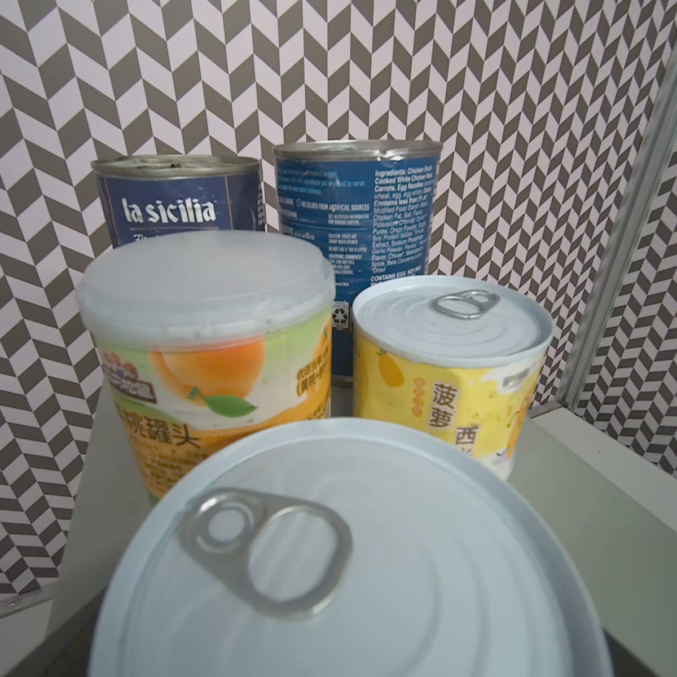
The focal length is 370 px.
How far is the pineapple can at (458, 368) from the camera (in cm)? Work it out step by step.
True size ~ 6.6 cm
Edges: (354, 335), (533, 392)
Size in pixels = sqrt((533 - 354)**2 + (392 - 335)**2) = 188 px
Distance = focal length * true size / size in pixels = 370 * 6.6 / 188 = 13.0 cm
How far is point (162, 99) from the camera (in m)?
0.342
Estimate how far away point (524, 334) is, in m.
0.139
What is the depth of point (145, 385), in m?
0.101
